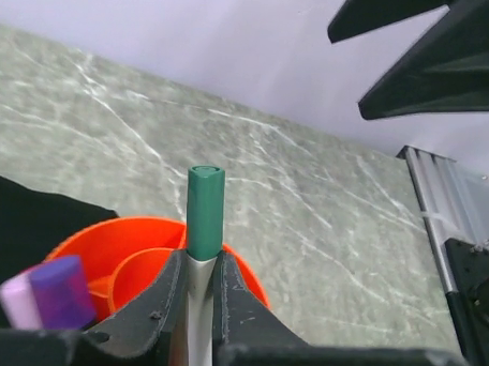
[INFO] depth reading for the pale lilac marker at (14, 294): 0.195 metres
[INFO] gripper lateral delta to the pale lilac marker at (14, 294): left 0.092 metres
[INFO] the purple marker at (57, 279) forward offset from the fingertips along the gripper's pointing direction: 0.016 metres
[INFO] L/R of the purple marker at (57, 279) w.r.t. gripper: left
